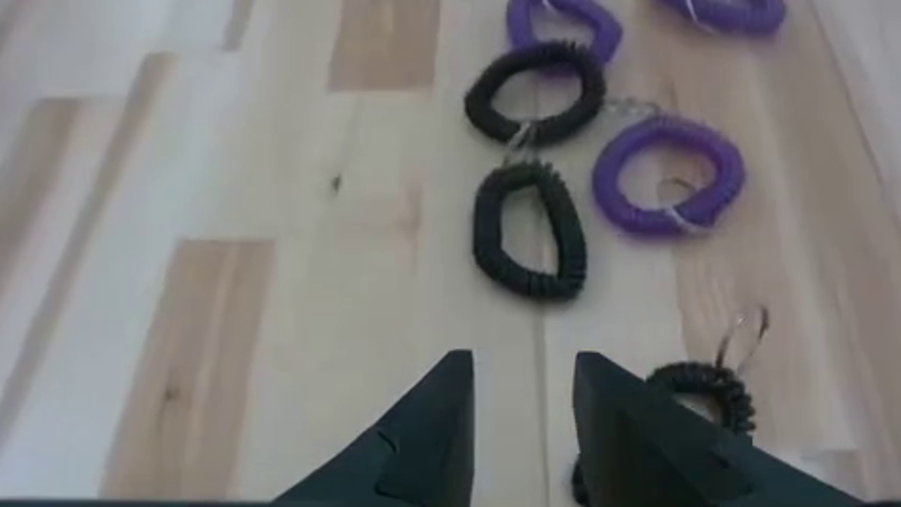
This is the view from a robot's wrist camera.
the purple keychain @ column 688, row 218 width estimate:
0.047 m.
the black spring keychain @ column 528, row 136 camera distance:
0.235 m.
